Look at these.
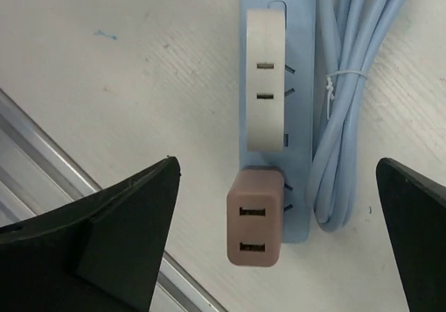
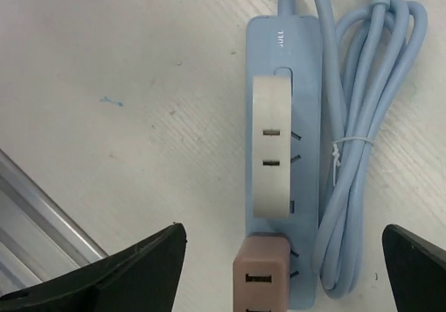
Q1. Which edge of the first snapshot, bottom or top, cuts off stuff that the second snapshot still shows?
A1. Top

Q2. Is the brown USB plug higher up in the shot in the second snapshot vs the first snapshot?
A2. No

